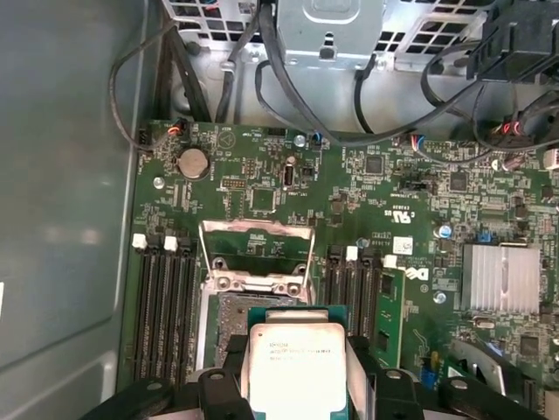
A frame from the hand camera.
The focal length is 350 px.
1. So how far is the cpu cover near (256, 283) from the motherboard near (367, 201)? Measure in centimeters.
9.2 cm.
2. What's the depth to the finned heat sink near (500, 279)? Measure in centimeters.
21.9 cm.
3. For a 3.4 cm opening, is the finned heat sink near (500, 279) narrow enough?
No.
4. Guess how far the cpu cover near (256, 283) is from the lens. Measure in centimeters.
22.4 cm.
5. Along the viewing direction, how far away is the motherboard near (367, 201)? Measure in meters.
0.235 m.
